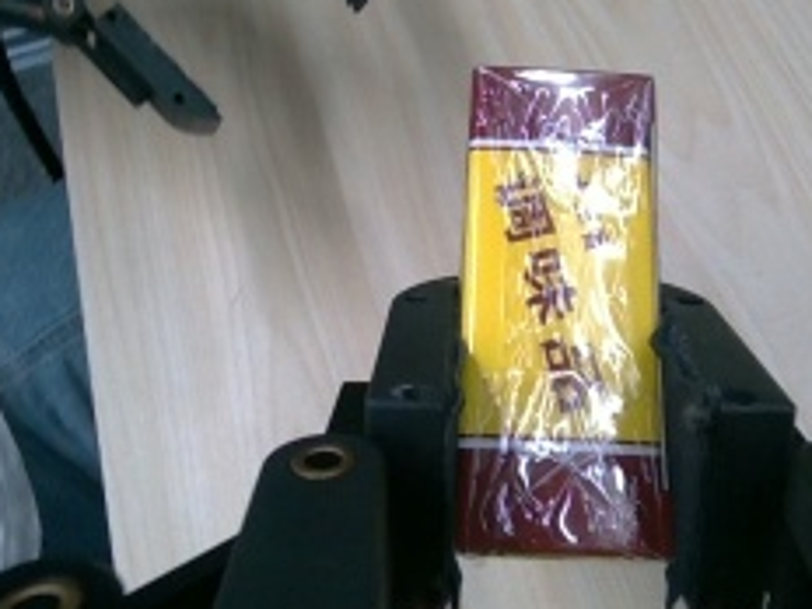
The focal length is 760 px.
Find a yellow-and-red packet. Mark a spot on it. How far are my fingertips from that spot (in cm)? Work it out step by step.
Where the fingertips would meet: pixel (528, 327), depth ~ 11.2 cm
Yellow-and-red packet: pixel (558, 425), depth ~ 8.8 cm
Forward = object depth - fingertip depth = 8.8 - 11.2 = -2.4 cm
Right of the fingertips ~ 0.2 cm
Down from the fingertips ~ 1.0 cm
Distance = sqrt(forward**2 + right**2 + down**2) = sqrt((-2.4)**2 + 0.2**2 + 1.0**2) = 2.6 cm
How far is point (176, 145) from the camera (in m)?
0.315
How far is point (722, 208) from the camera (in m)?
0.284
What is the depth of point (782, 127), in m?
0.295
